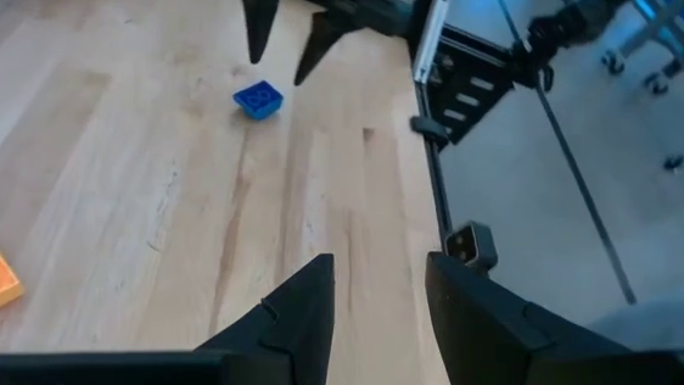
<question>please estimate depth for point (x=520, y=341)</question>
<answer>5.9 cm</answer>
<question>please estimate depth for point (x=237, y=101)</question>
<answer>42.1 cm</answer>
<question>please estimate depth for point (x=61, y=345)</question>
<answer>25.7 cm</answer>
